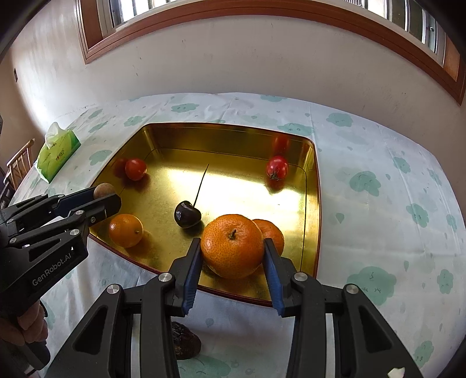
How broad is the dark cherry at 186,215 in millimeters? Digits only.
26
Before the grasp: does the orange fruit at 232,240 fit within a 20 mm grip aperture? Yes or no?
No
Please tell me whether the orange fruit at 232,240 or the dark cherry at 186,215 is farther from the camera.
dark cherry
